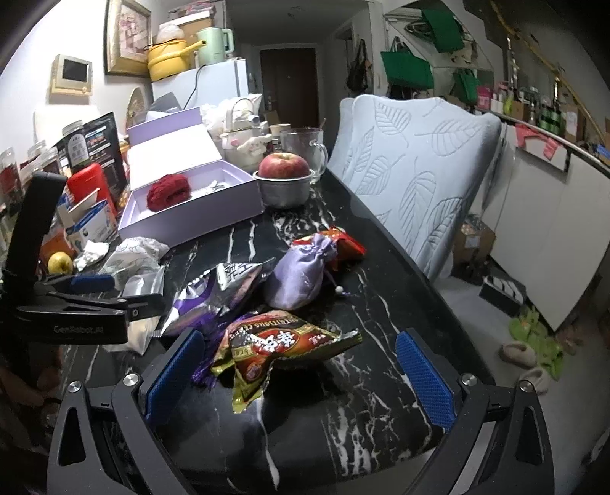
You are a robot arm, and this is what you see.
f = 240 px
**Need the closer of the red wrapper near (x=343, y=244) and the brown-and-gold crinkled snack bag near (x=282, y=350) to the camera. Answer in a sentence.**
The brown-and-gold crinkled snack bag is nearer the lens.

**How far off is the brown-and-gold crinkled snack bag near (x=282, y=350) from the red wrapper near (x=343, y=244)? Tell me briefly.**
About 14.9 cm apart.

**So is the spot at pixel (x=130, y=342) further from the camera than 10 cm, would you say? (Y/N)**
Y

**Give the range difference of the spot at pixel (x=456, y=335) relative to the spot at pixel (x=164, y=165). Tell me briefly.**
Approximately -27.9 cm.

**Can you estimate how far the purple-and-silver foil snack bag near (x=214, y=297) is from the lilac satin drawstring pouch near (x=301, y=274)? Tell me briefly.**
roughly 7.3 cm

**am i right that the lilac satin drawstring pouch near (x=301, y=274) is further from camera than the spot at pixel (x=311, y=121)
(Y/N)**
N

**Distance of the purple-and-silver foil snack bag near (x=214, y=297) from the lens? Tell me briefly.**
Estimated at 17.9 cm.

